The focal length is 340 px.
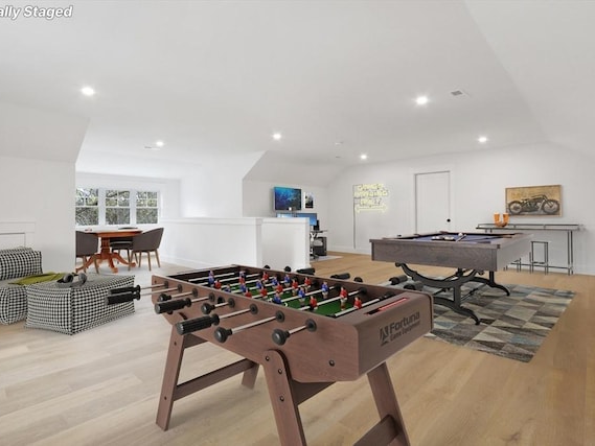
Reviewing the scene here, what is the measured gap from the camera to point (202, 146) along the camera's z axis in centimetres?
632

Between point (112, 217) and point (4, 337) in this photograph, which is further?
point (112, 217)

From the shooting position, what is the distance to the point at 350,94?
375 centimetres

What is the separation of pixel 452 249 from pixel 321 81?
205 centimetres

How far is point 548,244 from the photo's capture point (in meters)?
6.21

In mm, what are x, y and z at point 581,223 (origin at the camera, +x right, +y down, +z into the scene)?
(4889, -1, 5953)

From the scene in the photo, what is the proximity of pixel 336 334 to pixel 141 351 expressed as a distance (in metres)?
2.09

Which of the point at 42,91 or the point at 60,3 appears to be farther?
the point at 42,91

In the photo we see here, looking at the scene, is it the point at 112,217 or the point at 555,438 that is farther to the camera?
the point at 112,217

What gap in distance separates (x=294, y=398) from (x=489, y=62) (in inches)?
126

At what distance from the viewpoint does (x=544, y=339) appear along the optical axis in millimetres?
2796

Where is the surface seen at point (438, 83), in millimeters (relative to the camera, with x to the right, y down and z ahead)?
(1425, -1419, 3445)

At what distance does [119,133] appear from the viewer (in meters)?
5.22

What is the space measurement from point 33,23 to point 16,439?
2557 millimetres

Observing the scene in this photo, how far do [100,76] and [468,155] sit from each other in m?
6.72

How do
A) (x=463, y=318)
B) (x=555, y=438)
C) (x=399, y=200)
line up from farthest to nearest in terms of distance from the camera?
(x=399, y=200) → (x=463, y=318) → (x=555, y=438)

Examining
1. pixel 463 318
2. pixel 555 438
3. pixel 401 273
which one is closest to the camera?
pixel 555 438

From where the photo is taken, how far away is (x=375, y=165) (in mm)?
8531

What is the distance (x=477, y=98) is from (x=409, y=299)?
354 cm

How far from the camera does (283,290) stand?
1725mm

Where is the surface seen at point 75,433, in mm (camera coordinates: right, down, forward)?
(-1052, 1001, 1551)

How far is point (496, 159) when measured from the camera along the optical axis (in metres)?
6.76

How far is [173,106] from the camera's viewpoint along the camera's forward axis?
4036 millimetres
